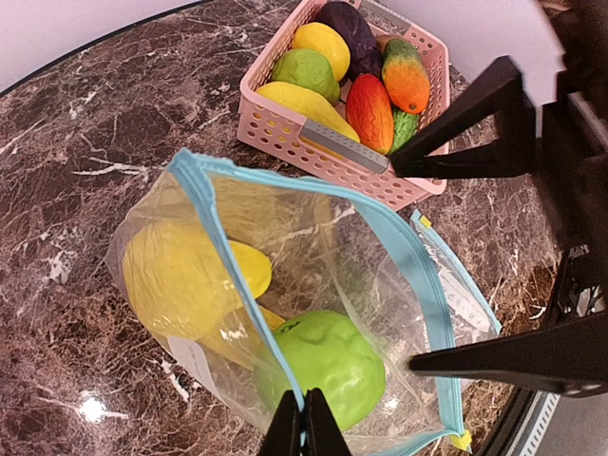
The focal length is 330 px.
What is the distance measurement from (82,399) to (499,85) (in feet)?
1.134

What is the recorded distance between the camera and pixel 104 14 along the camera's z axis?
0.320m

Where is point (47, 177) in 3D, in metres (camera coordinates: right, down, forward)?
(-0.245, -0.051, 0.255)

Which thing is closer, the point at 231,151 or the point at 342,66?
the point at 231,151

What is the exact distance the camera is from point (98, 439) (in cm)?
19.8

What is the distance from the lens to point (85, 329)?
0.227m

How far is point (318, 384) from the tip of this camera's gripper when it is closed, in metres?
0.066

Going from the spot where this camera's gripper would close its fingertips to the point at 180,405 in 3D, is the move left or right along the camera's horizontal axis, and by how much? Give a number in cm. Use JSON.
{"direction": "left", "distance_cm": 9.8}

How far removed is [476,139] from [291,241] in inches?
14.91

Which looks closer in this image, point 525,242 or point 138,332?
point 138,332

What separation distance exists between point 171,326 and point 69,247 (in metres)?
0.157

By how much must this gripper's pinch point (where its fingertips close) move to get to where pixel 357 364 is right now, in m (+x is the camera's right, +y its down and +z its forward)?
(0.031, 0.018, 0.071)

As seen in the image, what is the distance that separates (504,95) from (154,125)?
0.312 m

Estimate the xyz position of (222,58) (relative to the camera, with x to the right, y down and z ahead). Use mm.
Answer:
(-92, -216, 367)

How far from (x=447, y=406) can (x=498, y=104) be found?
0.145 m

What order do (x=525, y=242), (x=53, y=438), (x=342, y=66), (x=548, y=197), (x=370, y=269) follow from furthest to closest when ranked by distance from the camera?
(x=525, y=242), (x=342, y=66), (x=370, y=269), (x=53, y=438), (x=548, y=197)

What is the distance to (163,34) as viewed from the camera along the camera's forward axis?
355mm

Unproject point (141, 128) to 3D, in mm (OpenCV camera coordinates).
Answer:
(-161, -105, 303)

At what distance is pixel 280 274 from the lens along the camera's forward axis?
299mm

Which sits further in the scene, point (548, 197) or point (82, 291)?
point (82, 291)

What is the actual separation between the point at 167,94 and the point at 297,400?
0.345 m

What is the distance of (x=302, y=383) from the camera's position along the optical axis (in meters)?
0.153

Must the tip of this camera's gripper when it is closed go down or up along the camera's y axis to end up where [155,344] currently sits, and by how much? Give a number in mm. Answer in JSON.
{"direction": "down", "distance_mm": 42}

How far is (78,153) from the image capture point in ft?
0.895

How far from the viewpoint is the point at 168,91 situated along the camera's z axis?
0.327 metres

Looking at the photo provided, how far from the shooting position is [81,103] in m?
0.290

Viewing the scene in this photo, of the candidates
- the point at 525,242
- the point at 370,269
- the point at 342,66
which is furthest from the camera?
the point at 525,242
